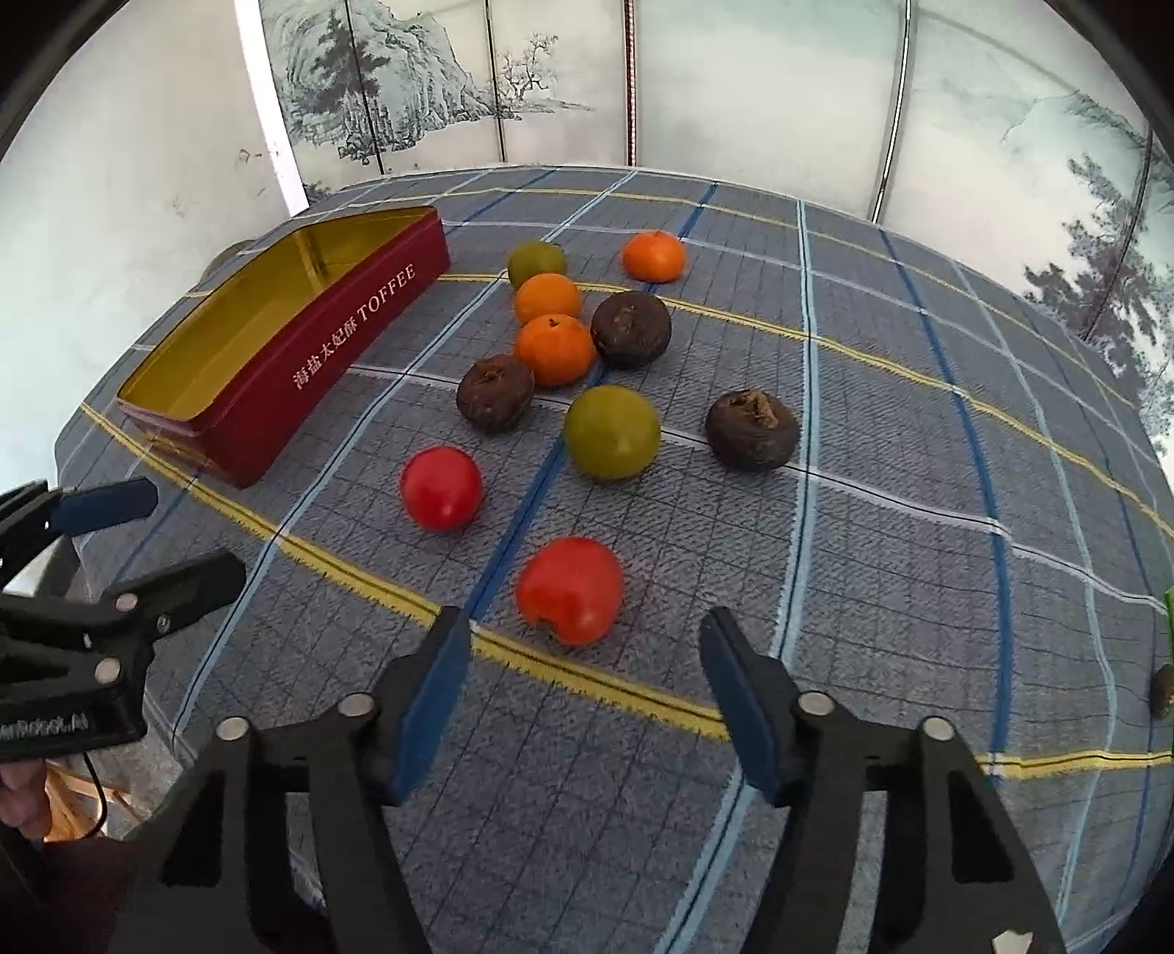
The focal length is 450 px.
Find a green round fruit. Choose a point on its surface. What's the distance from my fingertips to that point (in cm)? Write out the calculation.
Where the fingertips would meet: at (585, 622), depth ≈ 12.9 cm
Green round fruit: at (609, 428), depth ≈ 15.7 cm
Ahead = object depth − fingertip depth = 15.7 − 12.9 = 2.8 cm
Right of the fingertips ≈ 0.9 cm
Down from the fingertips ≈ -6.1 cm
Total distance = √(ahead² + right² + down²) = √(2.8² + 0.9² + (-6.1)²) = 6.8 cm
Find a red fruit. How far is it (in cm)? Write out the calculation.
Pixel: (569, 588)
Edges: (527, 562), (618, 613)
Apparent size = √((618 − 527)² + (613 − 562)²) = 104 px
True size ≈ 3.1 cm
Depth = focal length × true size / apparent size = 450 × 3.1 / 104 = 13.4 cm
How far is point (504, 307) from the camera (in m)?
0.258
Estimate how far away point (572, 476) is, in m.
0.180
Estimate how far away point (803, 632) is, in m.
0.137
